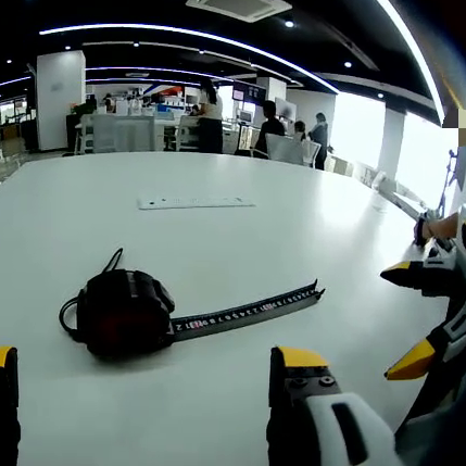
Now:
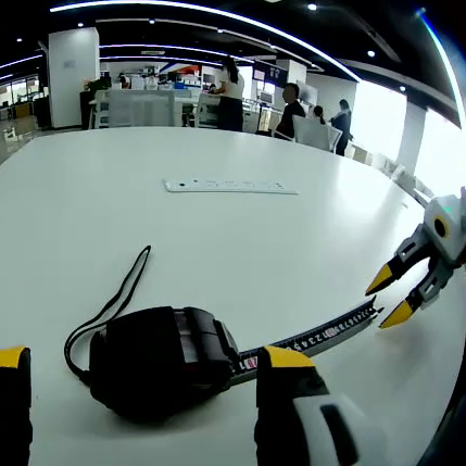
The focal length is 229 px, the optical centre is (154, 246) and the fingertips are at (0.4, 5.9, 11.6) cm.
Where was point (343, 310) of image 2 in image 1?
[285, 292]
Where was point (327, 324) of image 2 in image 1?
[264, 301]
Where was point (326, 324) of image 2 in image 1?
[263, 300]
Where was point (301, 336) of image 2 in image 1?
[239, 308]
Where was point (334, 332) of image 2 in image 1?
[271, 307]
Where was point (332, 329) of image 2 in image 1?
[270, 305]
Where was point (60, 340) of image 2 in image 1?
[55, 311]
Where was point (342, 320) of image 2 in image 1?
[280, 299]
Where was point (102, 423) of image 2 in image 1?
[88, 365]
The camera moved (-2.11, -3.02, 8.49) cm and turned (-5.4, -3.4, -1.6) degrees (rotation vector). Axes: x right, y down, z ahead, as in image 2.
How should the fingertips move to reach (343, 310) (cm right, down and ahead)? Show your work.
Same point in image 1: (285, 292)
Lens distortion: too large to triangulate
Depth ~ 19.4 cm
Right of the camera ~ 22.5 cm
Down from the camera ~ 7.6 cm
Offset = (right, down, depth) - fingertips = (22.5, 7.6, 19.4) - (0.4, 5.9, 11.6) = (22.1, 1.7, 7.8) cm
Between the fingers? no
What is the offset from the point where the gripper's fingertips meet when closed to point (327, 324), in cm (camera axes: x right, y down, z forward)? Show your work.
Same point in image 1: (264, 301)
Lens distortion: too large to triangulate
Depth ~ 17.4 cm
Right of the camera ~ 17.7 cm
Down from the camera ~ 8.0 cm
Offset = (right, down, depth) - fingertips = (17.7, 8.0, 17.4) - (0.4, 5.9, 11.6) = (17.3, 2.1, 5.8) cm
Between the fingers? no
